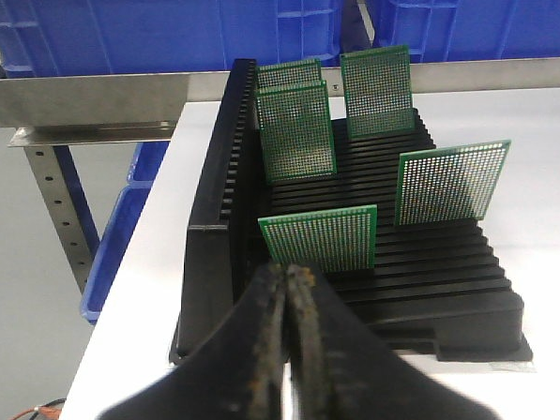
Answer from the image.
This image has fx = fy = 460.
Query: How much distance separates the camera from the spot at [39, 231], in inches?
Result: Depth: 60.4 in.
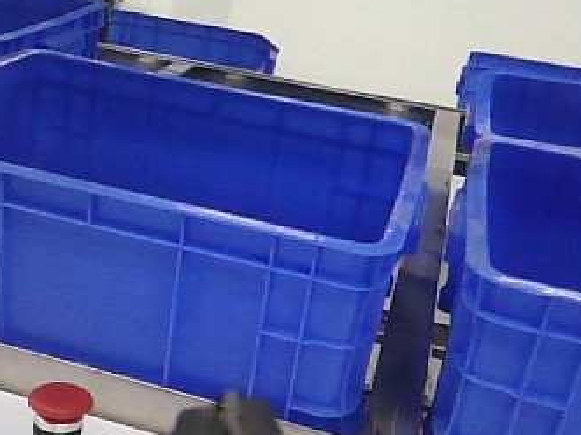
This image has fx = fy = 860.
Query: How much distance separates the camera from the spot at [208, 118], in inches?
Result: Depth: 34.2 in.
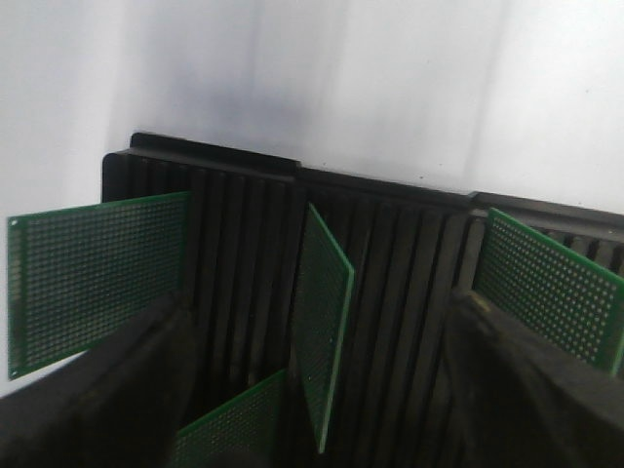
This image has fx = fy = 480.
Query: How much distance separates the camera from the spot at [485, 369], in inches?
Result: Depth: 3.8 in.
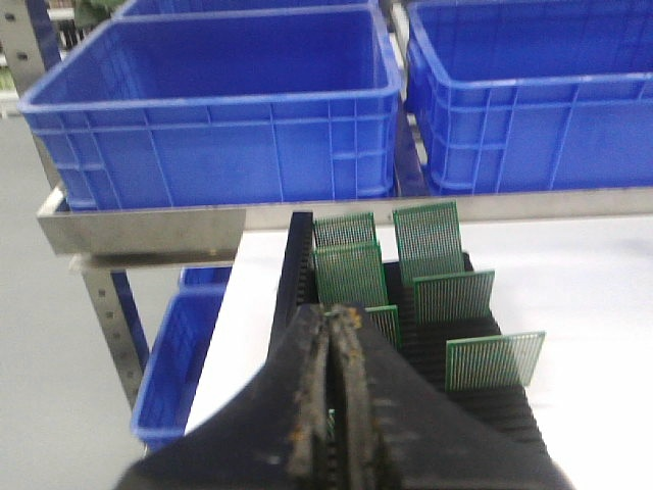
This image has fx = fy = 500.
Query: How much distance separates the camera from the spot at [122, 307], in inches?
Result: Depth: 34.7 in.
